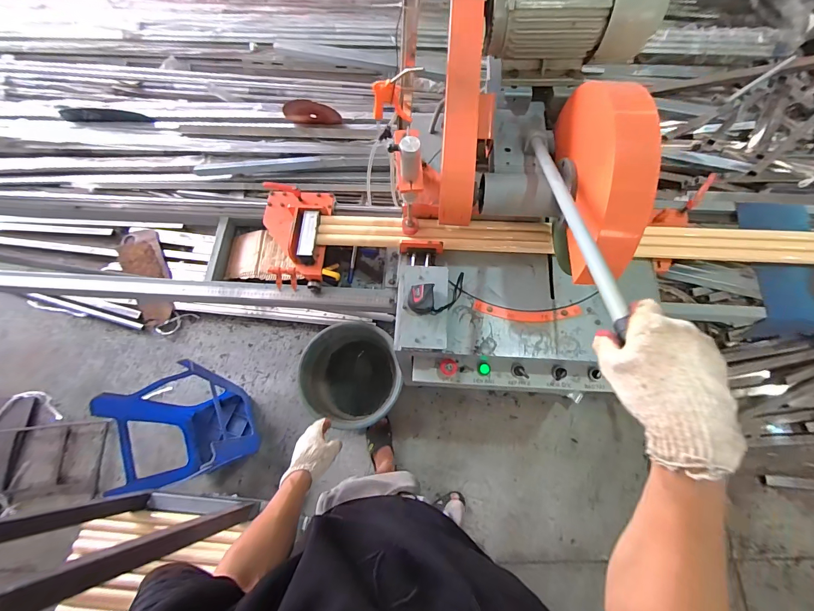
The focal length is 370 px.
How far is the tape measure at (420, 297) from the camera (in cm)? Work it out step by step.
Endpoints: (420, 284), (420, 314)
Physical size ≈ 6.8 cm
Apparent size = 314 − 284 = 30 px
Depth = focal length × physical size ÷ apparent size = 370 × 6.8 ÷ 30 = 83.9 cm
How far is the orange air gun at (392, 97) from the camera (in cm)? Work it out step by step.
Endpoints: (410, 66), (410, 120)
Physical size ≈ 11.2 cm
Apparent size = 120 − 66 = 54 px
Depth = focal length × physical size ÷ apparent size = 370 × 11.2 ÷ 54 = 76.7 cm
